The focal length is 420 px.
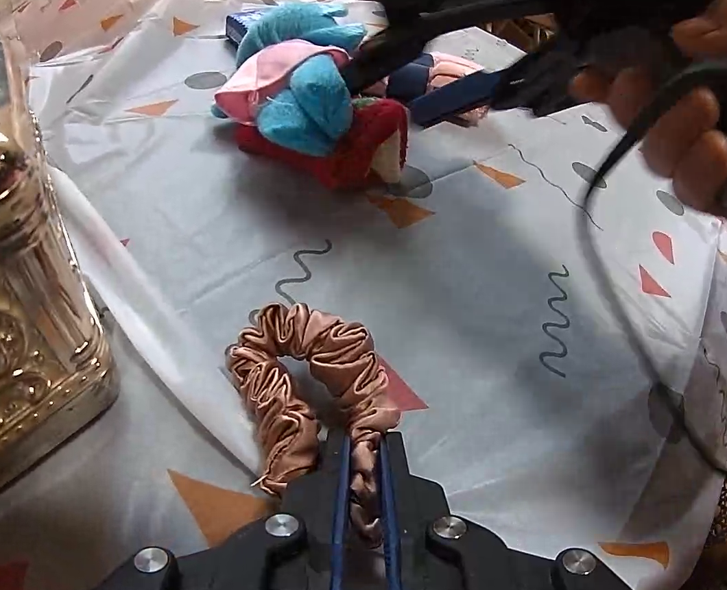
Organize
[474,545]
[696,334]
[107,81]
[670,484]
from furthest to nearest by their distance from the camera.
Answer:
[107,81] → [696,334] → [670,484] → [474,545]

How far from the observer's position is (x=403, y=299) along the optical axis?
0.549 feet

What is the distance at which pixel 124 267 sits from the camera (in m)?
0.148

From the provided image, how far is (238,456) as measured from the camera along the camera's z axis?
11.5 cm

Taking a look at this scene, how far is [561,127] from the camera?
1.086 ft

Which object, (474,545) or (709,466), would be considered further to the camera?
(709,466)

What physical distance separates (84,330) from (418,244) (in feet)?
0.462

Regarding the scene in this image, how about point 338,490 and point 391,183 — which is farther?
point 391,183

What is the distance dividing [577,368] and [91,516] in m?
0.190

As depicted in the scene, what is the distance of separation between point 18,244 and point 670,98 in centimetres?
17.7

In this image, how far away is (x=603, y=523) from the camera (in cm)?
12.0

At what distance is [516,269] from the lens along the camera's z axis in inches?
7.60

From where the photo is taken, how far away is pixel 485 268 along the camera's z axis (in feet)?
0.619

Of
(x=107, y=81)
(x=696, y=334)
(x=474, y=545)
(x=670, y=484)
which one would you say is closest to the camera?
(x=474, y=545)

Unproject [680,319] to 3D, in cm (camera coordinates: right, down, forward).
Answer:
(19.3, 1.0, 20.3)

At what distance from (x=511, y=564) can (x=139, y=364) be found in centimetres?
12.4

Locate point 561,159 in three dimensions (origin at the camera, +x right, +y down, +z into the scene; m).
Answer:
(0.150, -0.106, 0.285)

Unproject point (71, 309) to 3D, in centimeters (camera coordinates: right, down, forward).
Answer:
(-7.1, 0.2, 8.5)

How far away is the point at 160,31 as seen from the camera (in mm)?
279

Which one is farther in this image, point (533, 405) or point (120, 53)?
point (120, 53)

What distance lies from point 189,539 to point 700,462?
0.219 m

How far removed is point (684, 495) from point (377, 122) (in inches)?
8.63

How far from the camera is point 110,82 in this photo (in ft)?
0.788
